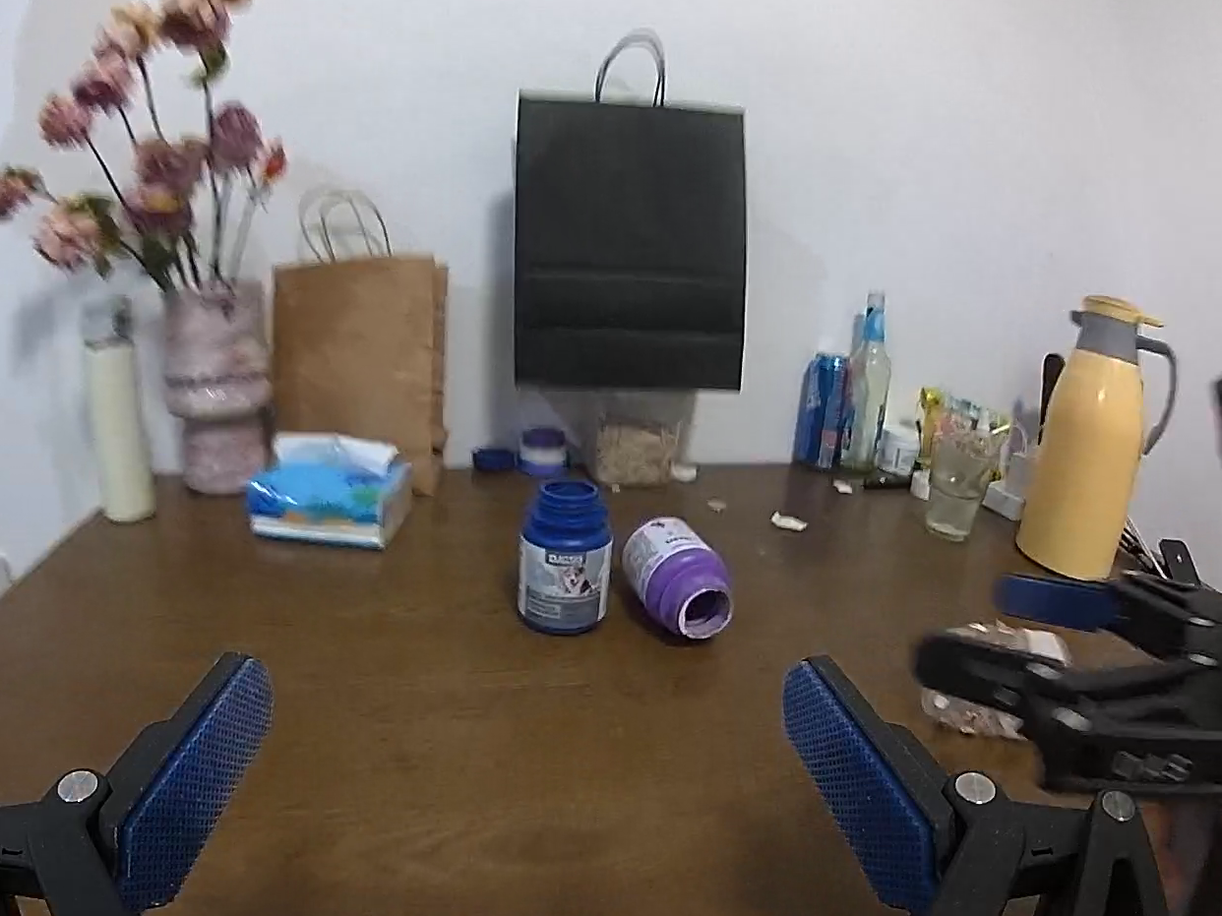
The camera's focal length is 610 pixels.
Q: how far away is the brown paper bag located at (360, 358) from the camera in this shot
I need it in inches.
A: Around 25.0 in.
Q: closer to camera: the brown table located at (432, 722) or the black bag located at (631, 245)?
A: That's the brown table.
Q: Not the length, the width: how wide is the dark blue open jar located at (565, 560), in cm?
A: My estimate is 6.1 cm.
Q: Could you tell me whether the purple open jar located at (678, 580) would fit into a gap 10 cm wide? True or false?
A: true
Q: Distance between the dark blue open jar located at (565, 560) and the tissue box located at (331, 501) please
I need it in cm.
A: I'd say 23.0 cm.
